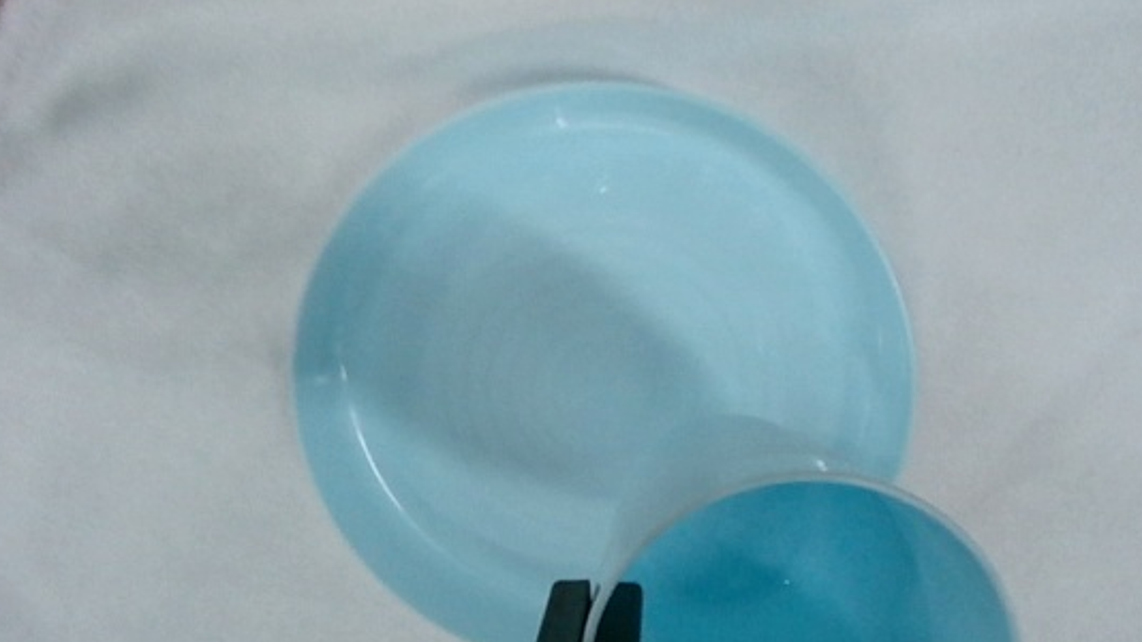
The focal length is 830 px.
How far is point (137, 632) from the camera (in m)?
0.285
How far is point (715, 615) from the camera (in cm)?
22.6
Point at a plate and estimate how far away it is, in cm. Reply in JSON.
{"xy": [589, 266], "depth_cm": 24.4}
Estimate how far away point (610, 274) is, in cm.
24.5
